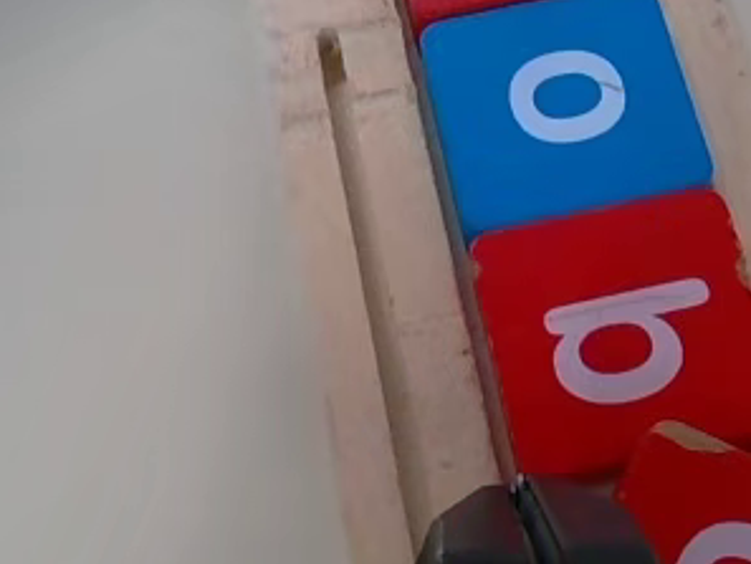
(1) Estimate how far from the lens the blue block is.
A. 421 mm B. 112 mm C. 175 mm D. 271 mm
Solution: B.
(2) What width must the gripper clear to close on the blue block?
A. 29 mm B. 49 mm
Solution: A.
